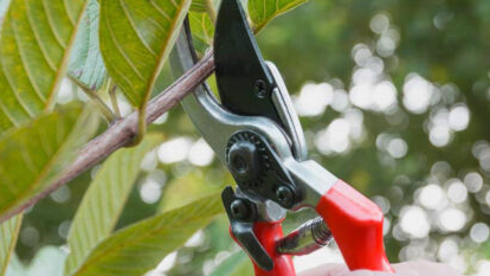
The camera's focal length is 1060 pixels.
The camera is separated from the large green leaf at pixel [131, 251] by 15.2 in.
To grasp the pivot bolt at pixel [244, 160], the gripper must open about 0.6 in.
The pivot bolt at pixel [244, 160] has a depth from the camera of 14.7 in.
